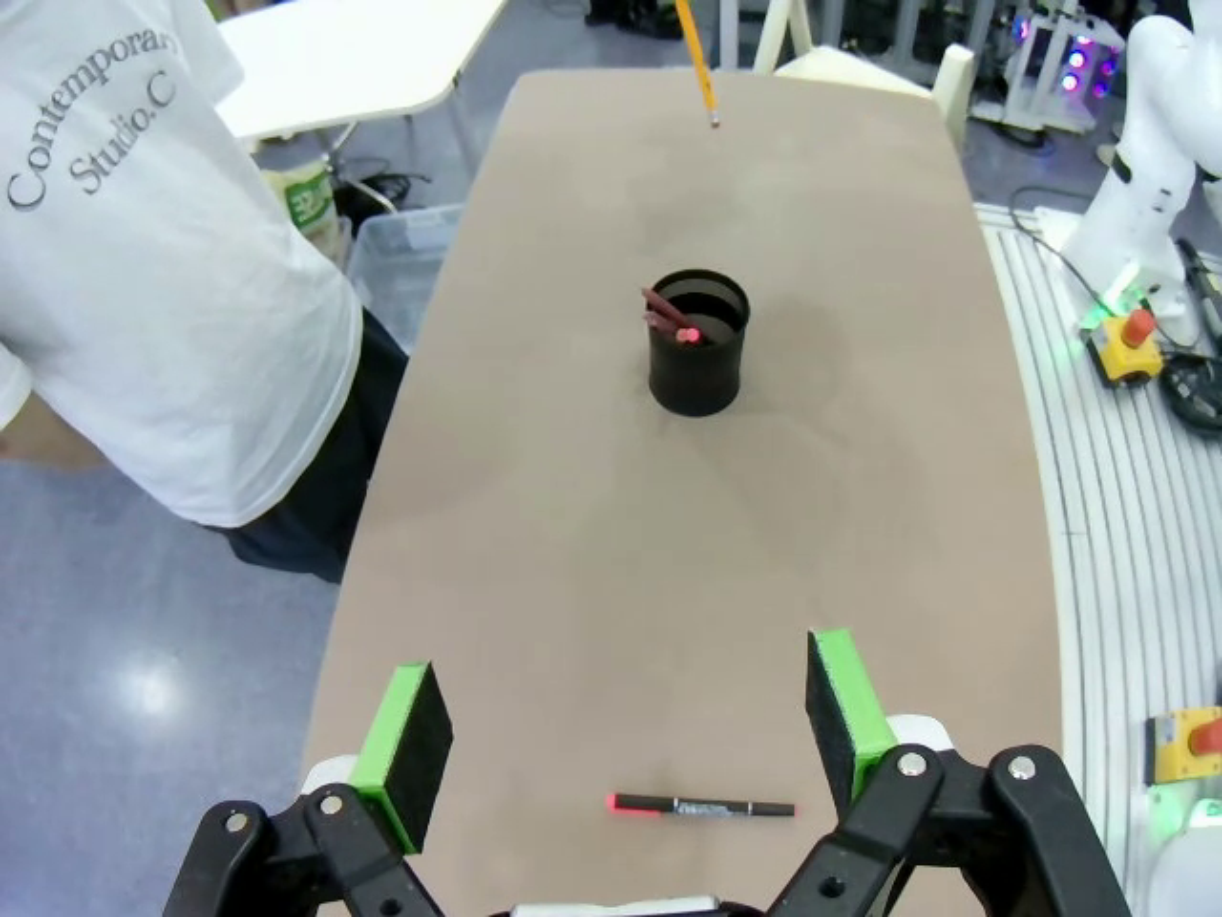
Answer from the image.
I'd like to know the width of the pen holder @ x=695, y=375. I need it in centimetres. About 7.3cm
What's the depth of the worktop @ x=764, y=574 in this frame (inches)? About 20.9in
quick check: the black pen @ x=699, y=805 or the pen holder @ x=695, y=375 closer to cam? The black pen
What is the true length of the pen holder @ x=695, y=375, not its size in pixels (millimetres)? About 125mm
